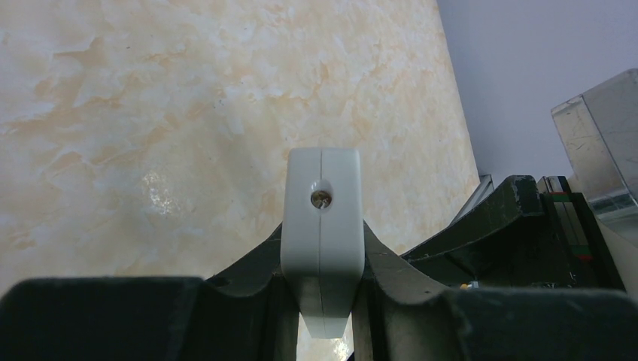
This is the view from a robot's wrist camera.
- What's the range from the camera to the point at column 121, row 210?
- approx. 18.9 cm
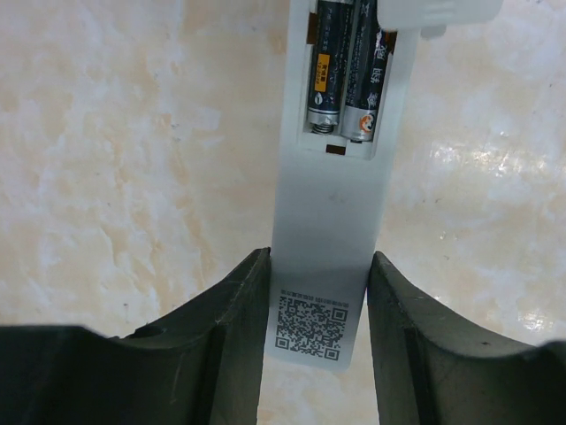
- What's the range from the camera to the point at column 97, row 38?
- approx. 21.8 cm
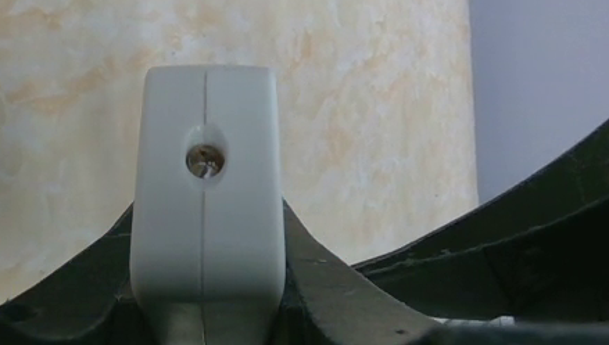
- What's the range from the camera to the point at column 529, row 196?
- approx. 18.3 cm
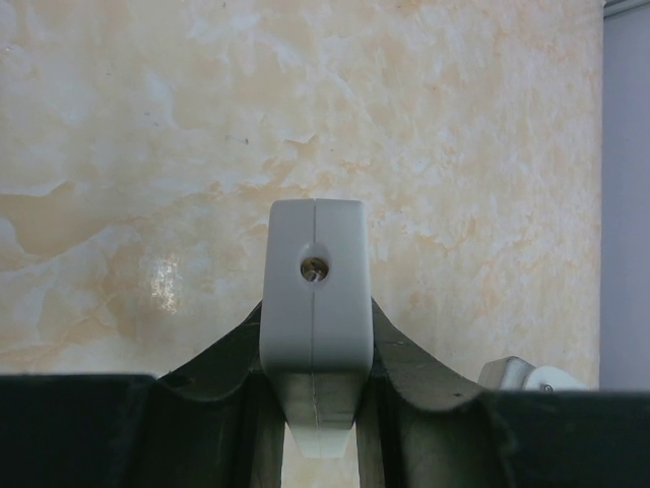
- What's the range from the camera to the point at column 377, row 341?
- approx. 9.7 cm
